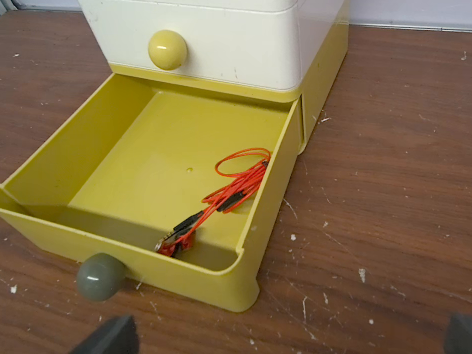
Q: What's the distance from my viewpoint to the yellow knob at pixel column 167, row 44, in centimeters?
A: Its depth is about 25.9 centimeters.
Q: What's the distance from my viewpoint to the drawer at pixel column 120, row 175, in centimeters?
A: Its depth is about 32.7 centimeters.
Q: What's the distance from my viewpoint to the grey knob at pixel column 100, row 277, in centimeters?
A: Its depth is about 22.2 centimeters.
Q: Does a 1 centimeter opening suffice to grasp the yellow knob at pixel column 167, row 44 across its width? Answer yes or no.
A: no
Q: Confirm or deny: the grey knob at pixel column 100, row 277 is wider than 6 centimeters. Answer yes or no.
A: no
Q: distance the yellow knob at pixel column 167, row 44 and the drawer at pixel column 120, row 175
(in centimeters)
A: That's roughly 13.9 centimeters.
